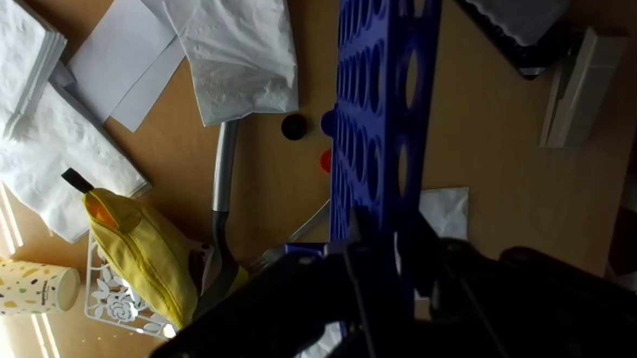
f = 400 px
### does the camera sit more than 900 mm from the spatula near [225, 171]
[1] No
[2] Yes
1

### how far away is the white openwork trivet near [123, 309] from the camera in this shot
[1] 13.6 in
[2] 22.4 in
2

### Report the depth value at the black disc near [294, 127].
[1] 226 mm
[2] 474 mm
2

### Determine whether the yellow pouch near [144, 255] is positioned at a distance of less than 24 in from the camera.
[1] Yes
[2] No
1

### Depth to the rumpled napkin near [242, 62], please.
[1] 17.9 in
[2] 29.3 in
1

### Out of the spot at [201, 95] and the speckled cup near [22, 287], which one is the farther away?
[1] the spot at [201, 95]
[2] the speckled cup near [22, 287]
2

